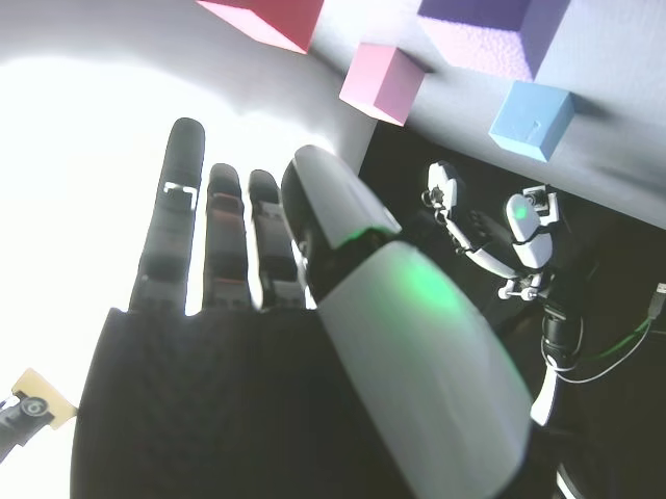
Operator: Range to the spot at pixel 18,318, in m? Format: JSON
Robot: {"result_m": 0.368}
Operator: What's the camera's distance to the spot at pixel 77,239, in m? Format: JSON
Robot: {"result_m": 0.384}
Operator: Figure out whether the spot at pixel 406,52 or the spot at pixel 261,71 is nearer the camera. Format: JSON
Robot: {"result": "spot at pixel 406,52"}
Operator: Give me the difference in range between the spot at pixel 77,82 and the spot at pixel 459,51, the first being farther. (Unit: m) Format: JSON
Robot: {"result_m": 0.162}
Operator: How far back from the lens is the spot at pixel 113,141, in m? Format: JSON
Robot: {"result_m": 0.372}
Operator: Based on this photo, what's the distance between the spot at pixel 113,141 and the spot at pixel 261,71, in m? Format: JSON
Robot: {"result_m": 0.227}
